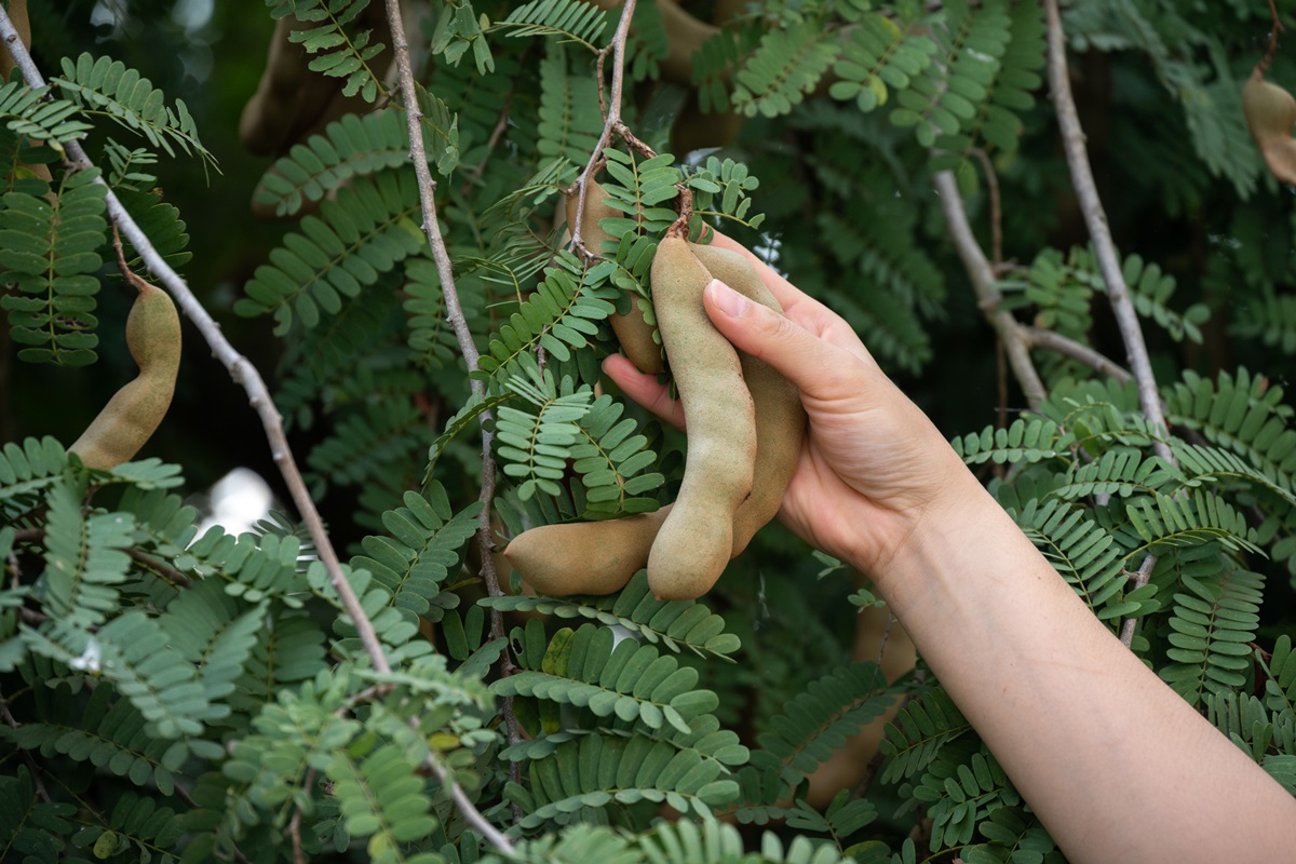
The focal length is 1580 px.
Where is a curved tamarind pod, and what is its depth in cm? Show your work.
Pixel: (705, 426)
Opposite edges: (687, 241), (702, 593)
Span in pixels = sqrt((702 - 687)**2 + (593 - 241)**2) = 352 px
Real span ~ 13.5 cm
Depth = focal length * real span / span in pixels = 1580 * 13.5 / 352 = 60.6 cm
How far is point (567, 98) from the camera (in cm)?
78.8
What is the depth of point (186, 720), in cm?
52.9
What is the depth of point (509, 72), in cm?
81.7
